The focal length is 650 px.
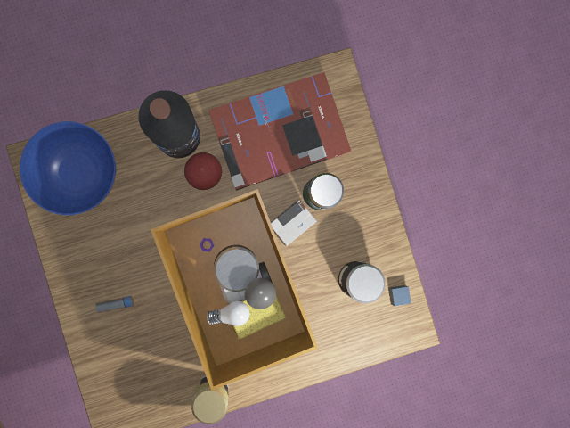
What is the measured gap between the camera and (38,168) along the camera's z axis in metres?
1.255

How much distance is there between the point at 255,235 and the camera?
130.4 cm

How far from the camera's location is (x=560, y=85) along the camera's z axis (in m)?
1.988

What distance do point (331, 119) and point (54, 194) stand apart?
0.565 m

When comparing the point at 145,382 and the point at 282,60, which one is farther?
the point at 282,60

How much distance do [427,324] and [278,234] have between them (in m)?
0.373

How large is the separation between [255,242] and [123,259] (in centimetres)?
26.4

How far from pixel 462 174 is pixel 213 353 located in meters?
1.034

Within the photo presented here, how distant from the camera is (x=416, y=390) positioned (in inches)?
76.24

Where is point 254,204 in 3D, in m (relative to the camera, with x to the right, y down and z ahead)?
(-0.062, -0.019, 1.305)

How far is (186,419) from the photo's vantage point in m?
1.290

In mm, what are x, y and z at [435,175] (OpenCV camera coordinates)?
(456, -117, 1954)

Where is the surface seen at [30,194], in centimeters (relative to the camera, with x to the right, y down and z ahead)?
(-47.6, -3.6, 121.0)

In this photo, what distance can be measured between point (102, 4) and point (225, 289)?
1105 millimetres

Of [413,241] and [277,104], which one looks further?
[413,241]

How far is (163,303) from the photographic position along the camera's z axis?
1.291 metres

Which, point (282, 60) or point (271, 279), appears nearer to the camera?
point (271, 279)

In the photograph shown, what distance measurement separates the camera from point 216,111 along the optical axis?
1279 mm

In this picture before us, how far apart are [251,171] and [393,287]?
371 millimetres

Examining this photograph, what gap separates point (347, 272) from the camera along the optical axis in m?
1.231

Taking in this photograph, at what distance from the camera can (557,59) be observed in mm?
1989
